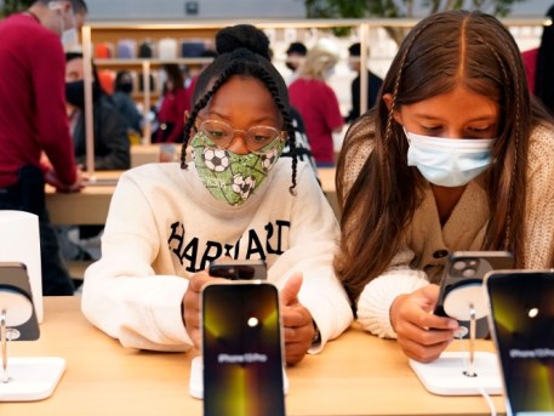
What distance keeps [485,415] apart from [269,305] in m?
0.33

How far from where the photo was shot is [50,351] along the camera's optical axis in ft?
4.13

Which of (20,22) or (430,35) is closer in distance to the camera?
(430,35)

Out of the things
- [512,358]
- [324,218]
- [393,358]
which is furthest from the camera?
[324,218]

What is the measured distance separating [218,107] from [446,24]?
1.39ft

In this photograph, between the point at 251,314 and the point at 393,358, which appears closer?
the point at 251,314

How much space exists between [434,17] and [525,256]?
1.50 ft

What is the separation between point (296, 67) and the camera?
666cm

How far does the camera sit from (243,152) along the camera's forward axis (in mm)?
1394

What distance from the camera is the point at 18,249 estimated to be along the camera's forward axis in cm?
129

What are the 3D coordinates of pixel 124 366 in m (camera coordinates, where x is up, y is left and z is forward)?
(-0.24, 0.23, 1.19)

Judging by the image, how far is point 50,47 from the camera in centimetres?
289

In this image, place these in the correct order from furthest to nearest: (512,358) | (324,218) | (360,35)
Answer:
(360,35) > (324,218) > (512,358)

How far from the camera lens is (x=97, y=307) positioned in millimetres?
1318

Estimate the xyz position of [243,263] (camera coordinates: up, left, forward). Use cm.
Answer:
(-7, 4, 101)

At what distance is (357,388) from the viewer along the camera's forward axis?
1.11 meters

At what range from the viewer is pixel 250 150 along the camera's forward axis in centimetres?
140

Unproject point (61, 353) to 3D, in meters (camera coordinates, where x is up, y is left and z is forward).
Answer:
(-0.23, 0.34, 1.25)

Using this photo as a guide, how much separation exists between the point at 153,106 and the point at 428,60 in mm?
8307

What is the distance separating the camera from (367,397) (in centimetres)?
108

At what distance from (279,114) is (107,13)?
10.3m

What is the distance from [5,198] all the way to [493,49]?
2107 millimetres

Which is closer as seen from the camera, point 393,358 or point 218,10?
point 393,358
